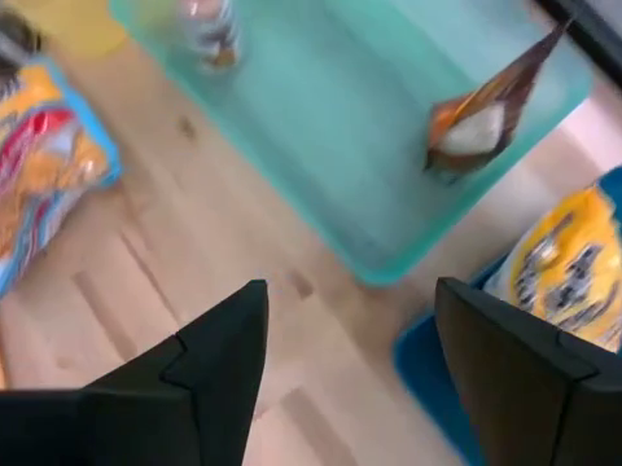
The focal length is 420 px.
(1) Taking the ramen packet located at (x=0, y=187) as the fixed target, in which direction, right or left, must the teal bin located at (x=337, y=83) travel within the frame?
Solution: Left.
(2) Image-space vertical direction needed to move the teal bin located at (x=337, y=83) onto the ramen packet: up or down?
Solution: Down.
